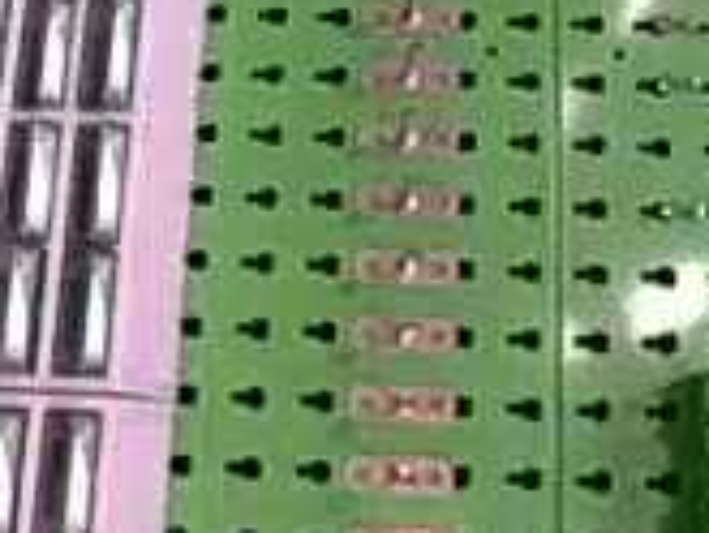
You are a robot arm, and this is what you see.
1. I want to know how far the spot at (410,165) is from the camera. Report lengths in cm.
The spot at (410,165) sits about 70.6 centimeters away.
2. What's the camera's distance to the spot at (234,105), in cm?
I'd estimate 71.8 centimeters.
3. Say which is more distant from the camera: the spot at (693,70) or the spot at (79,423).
Probably the spot at (693,70).
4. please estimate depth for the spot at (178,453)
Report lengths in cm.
The depth is 67.3 centimeters.
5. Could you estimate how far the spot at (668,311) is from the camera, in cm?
That's 68.2 centimeters.
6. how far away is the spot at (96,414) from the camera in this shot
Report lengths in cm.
The spot at (96,414) sits about 52.5 centimeters away.
